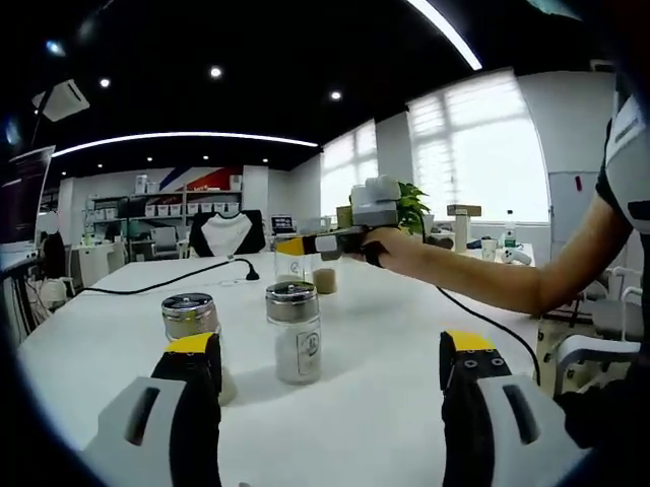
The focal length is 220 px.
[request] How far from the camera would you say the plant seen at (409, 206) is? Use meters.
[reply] I'd say 0.885 m.
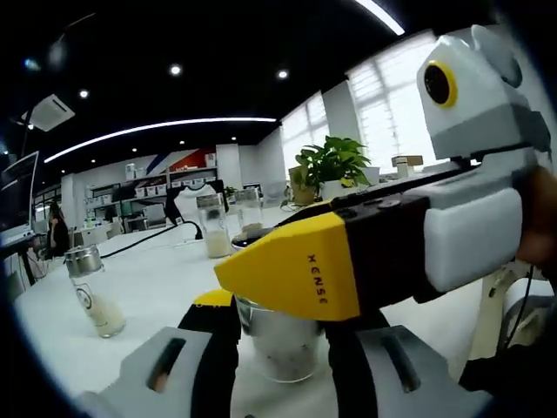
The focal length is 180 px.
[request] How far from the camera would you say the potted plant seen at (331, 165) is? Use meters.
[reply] I'd say 0.836 m.
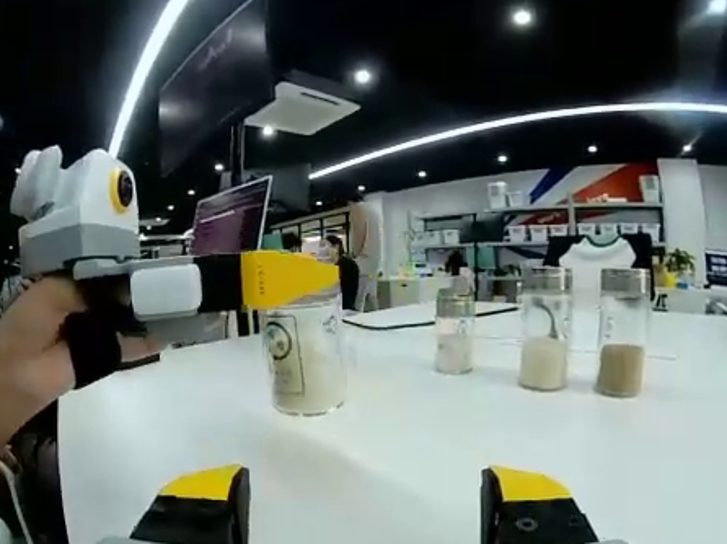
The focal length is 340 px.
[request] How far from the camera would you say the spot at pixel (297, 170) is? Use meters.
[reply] I'd say 2.190 m.
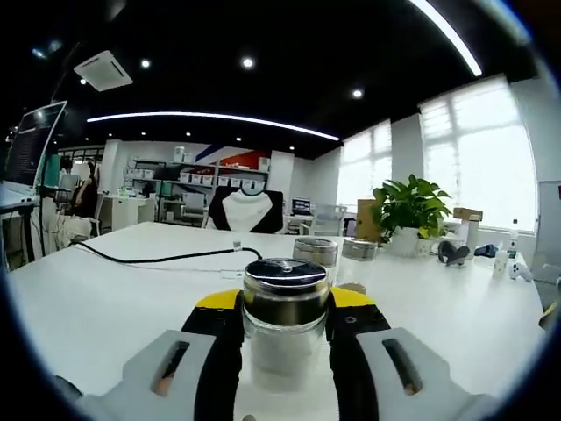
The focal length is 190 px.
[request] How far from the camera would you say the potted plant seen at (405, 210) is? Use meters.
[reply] I'd say 0.666 m.
